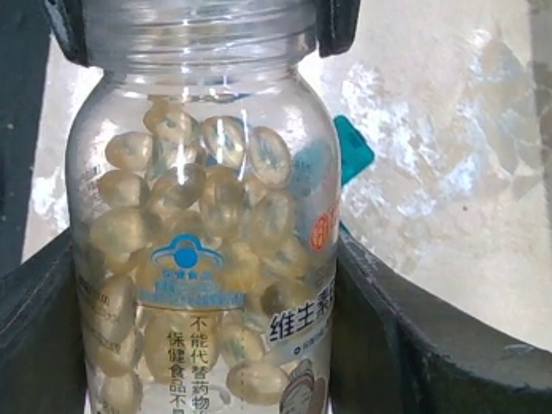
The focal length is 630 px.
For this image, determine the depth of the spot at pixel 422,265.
0.344 metres
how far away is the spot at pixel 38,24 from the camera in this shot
0.355 metres
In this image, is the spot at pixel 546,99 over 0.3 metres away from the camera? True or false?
True
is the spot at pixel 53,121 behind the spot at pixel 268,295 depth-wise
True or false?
True
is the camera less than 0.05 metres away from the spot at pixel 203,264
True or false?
False
